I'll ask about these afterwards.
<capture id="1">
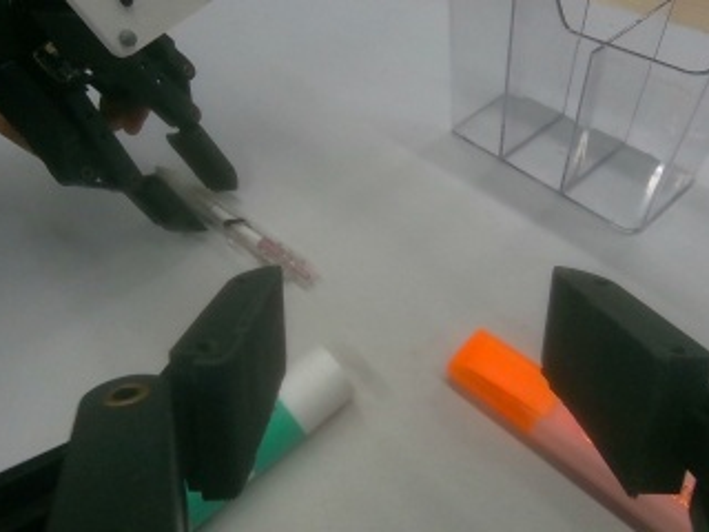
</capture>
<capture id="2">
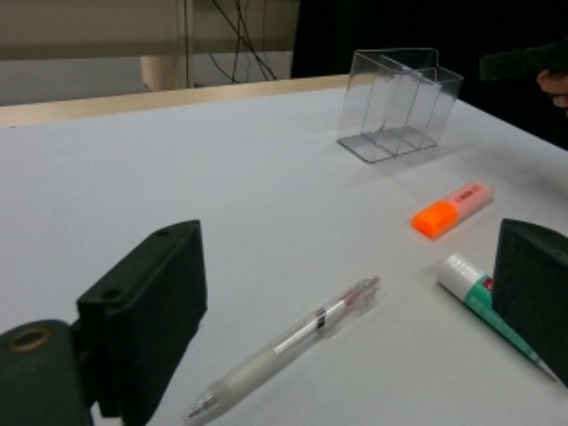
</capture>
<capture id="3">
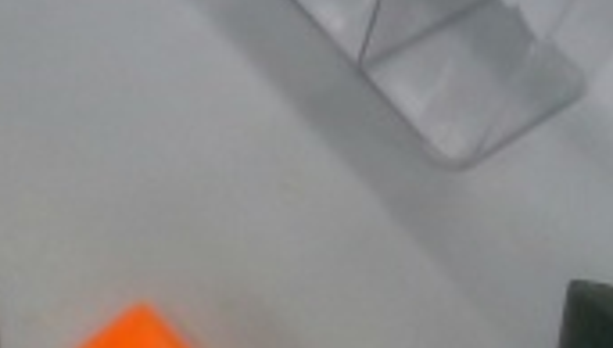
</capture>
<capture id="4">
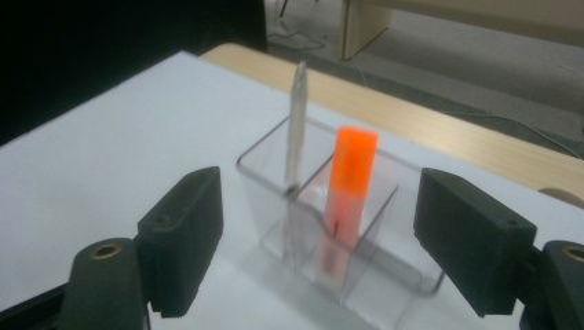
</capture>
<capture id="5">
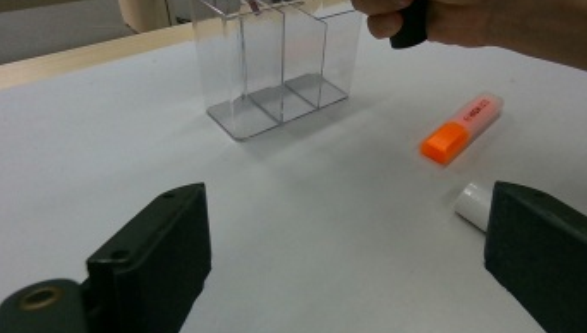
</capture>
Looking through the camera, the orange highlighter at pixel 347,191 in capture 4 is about 7 inches away.
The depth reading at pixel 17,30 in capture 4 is 23 inches.
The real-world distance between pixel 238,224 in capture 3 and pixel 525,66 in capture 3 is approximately 3 inches.
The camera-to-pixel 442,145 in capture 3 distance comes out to 9 inches.
